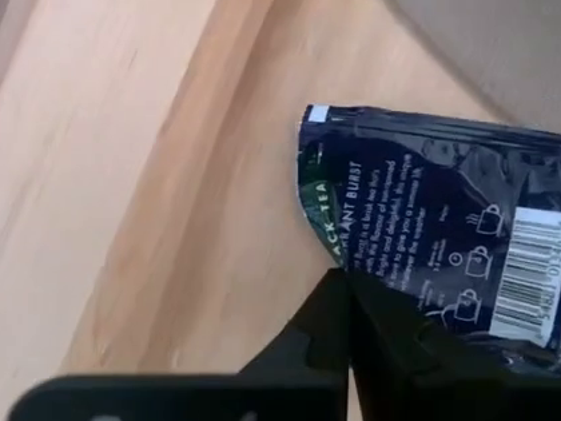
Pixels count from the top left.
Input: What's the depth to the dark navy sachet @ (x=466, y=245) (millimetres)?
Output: around 93 millimeters
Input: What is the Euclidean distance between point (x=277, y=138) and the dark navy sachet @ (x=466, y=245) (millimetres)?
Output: around 51 millimeters
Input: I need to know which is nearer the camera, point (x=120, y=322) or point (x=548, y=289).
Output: point (x=548, y=289)
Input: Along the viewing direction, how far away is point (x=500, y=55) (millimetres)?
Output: around 100 millimeters
